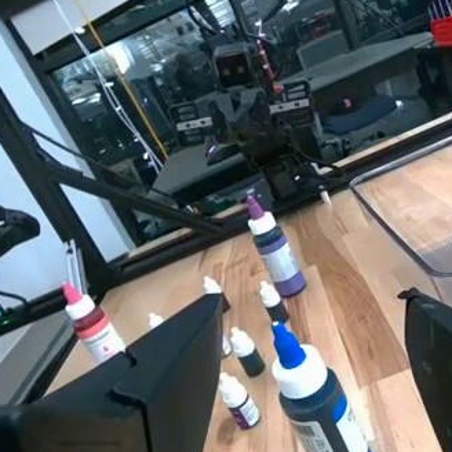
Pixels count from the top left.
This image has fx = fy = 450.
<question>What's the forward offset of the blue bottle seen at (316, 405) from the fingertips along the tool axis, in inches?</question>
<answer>3.6in</answer>
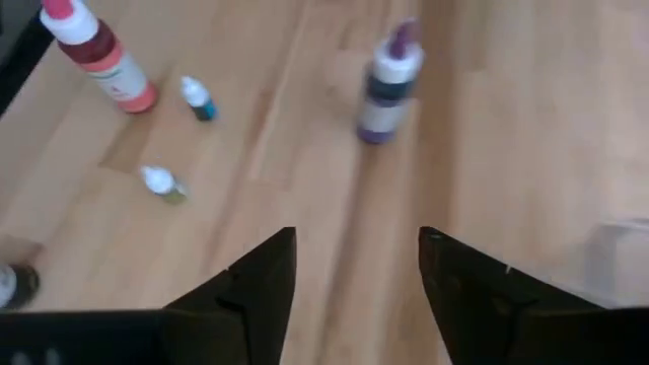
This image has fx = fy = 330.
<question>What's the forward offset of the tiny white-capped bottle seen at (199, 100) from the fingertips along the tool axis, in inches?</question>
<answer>6.9in</answer>
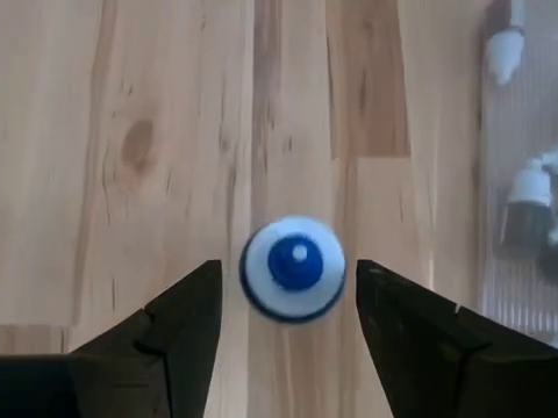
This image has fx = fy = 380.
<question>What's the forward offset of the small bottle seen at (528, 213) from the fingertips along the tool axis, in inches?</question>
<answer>2.8in</answer>
